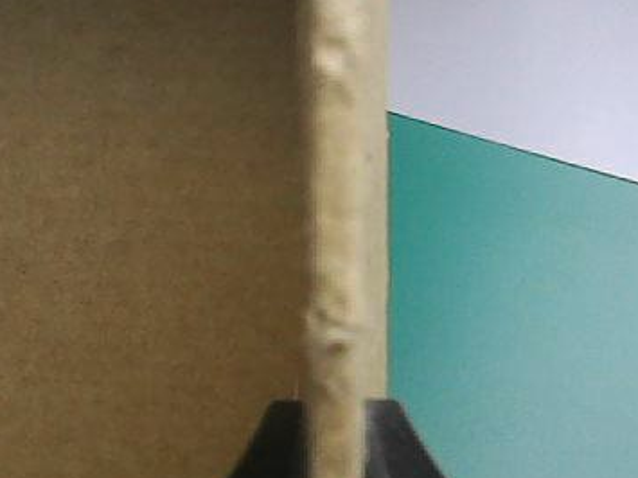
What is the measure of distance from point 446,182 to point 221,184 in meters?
0.509

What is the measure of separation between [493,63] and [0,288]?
2.025ft

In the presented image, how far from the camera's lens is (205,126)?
173 mm

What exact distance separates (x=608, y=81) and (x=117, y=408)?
61.8cm

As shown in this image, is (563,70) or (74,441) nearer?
(74,441)

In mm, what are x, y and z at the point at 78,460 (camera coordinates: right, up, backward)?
(-51, -47, -190)

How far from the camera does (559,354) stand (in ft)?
1.877

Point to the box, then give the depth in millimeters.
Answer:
(24, 202), 181 millimeters

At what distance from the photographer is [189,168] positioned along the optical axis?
17.5 centimetres

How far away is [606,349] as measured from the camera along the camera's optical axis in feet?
1.872

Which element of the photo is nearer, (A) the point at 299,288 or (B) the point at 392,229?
(A) the point at 299,288

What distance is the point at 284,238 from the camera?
0.173 meters

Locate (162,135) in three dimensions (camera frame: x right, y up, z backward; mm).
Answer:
(-31, 20, -175)

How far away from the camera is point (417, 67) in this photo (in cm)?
75.2

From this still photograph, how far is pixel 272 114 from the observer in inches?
6.70

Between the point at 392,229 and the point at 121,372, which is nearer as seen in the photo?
the point at 121,372

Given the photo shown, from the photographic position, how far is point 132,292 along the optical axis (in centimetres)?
18.1
